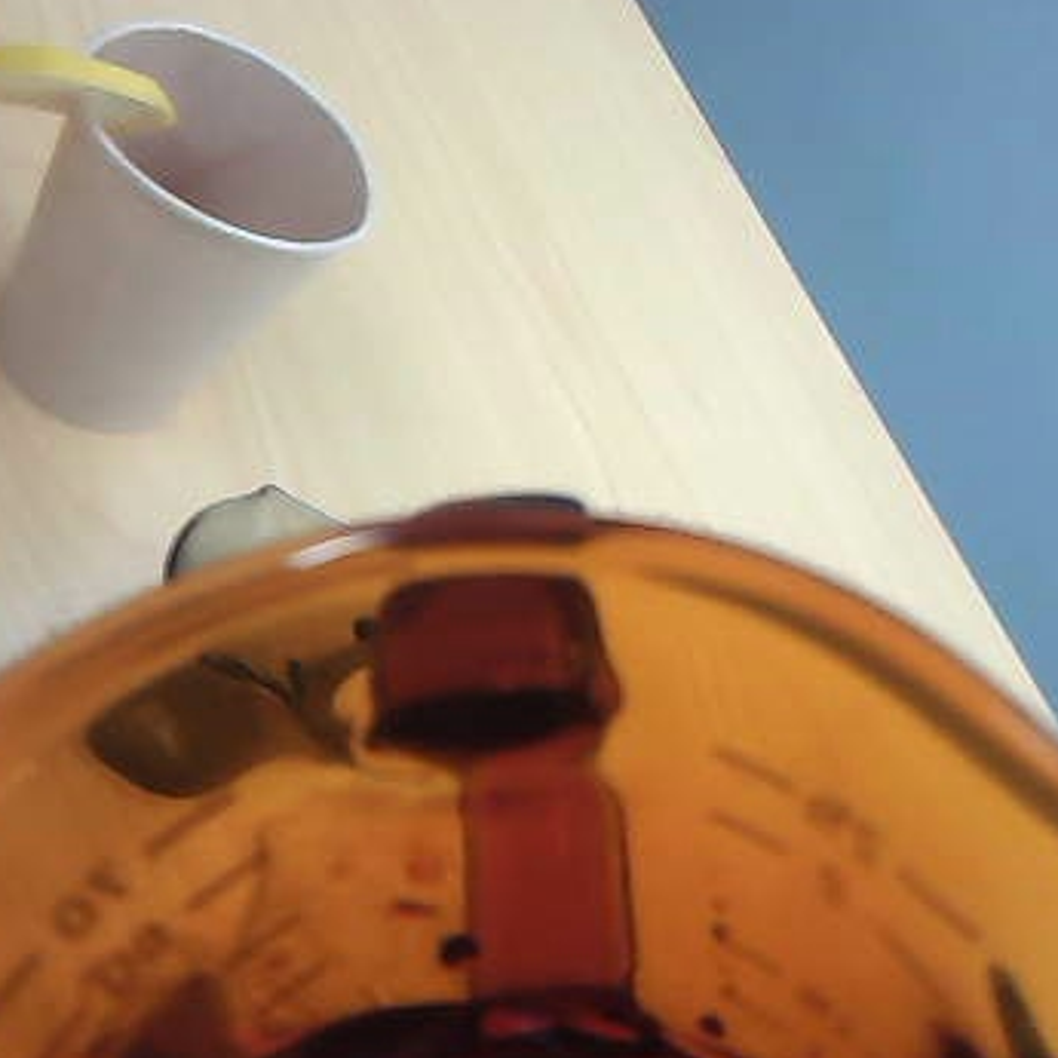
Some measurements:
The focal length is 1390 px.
Operator: What's the end-to-end length of the cup at (173, 234)?
Robot: 109 mm
